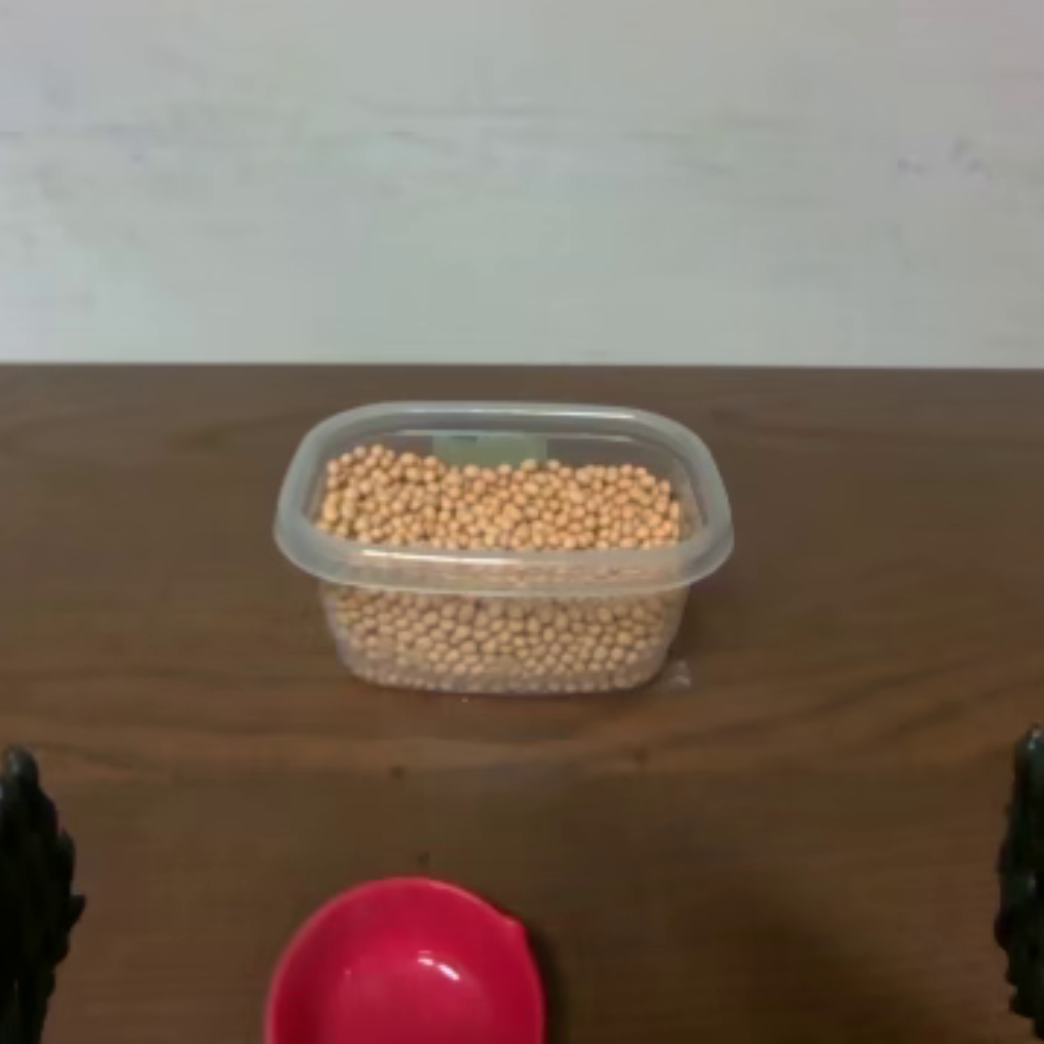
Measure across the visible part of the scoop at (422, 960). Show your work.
True size ~ 6.0 cm
Edges: (282, 960), (533, 960)
Size in pixels = 533 - 282 = 251 px
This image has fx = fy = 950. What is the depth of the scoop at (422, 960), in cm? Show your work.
Depth = focal length * true size / size in pixels = 950 * 6.0 / 251 = 22.7 cm
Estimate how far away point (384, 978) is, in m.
0.238
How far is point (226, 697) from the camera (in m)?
0.345
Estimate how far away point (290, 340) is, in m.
0.590
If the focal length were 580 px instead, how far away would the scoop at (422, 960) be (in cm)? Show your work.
Depth = focal length * true size / size in pixels = 580 * 6.0 / 251 = 13.9 cm
